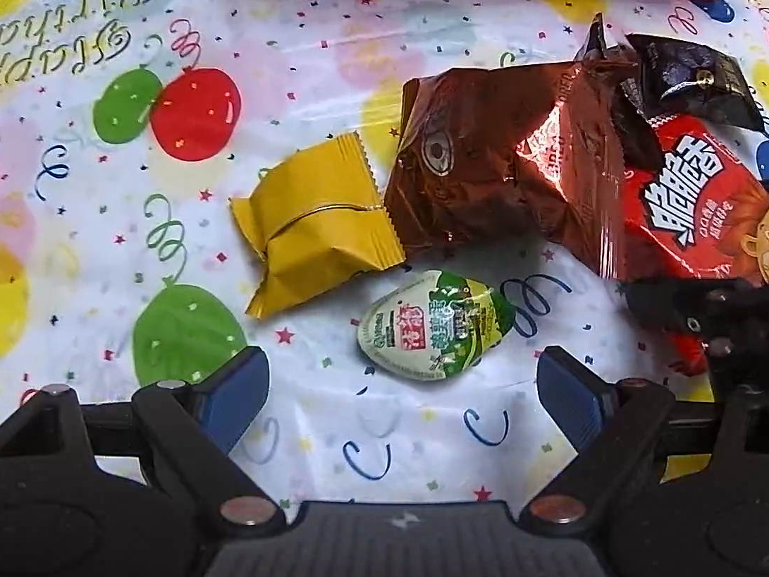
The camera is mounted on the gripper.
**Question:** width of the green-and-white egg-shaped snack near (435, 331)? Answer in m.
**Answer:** Something like 0.044 metres.

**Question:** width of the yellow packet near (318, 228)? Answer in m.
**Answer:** Something like 0.050 metres.

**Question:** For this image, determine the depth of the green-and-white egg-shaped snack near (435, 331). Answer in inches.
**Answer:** I'd estimate 6.6 inches.

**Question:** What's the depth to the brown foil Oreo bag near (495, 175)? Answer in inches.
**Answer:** It's about 6.1 inches away.

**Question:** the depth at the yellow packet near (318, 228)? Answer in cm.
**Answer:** Maybe 16.5 centimetres.

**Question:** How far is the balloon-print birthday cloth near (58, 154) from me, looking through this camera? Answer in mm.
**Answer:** That's 199 millimetres.

